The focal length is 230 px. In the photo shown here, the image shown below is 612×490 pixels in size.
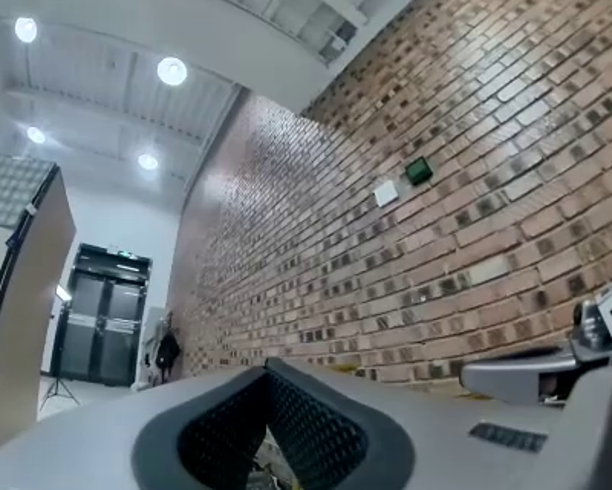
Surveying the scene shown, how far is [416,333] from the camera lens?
707 mm

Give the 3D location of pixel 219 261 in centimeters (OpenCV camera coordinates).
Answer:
(-90.9, 17.0, 231.9)

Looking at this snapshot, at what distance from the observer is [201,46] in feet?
3.668

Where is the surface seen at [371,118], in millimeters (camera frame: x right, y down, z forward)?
(340, -628, 1086)

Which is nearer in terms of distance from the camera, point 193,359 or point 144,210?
point 193,359

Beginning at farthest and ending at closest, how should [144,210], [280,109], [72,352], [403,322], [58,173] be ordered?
1. [144,210]
2. [72,352]
3. [280,109]
4. [58,173]
5. [403,322]

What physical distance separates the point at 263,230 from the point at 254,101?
2.185 m

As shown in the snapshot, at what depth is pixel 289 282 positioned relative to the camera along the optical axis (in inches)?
50.88

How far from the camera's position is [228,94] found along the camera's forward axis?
4102mm

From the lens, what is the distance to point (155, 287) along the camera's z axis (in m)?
4.679

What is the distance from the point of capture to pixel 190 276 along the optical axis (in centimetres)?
323.2

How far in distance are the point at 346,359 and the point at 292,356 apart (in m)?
0.345

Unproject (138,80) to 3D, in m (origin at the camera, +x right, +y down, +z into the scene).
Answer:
(-3.267, -3.460, 3.371)

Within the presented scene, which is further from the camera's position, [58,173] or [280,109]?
[280,109]

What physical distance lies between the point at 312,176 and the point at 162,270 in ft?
16.829

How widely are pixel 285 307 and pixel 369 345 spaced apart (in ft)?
1.872

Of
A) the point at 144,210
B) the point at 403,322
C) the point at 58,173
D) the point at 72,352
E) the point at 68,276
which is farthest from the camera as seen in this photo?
the point at 144,210

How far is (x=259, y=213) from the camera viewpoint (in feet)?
5.990

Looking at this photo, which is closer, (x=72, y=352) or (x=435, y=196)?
(x=435, y=196)

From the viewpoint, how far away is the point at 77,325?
10.849ft

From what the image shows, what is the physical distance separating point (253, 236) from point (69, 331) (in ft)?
16.497

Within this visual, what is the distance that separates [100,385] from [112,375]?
1.103 ft

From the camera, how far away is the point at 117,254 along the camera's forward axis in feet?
14.388
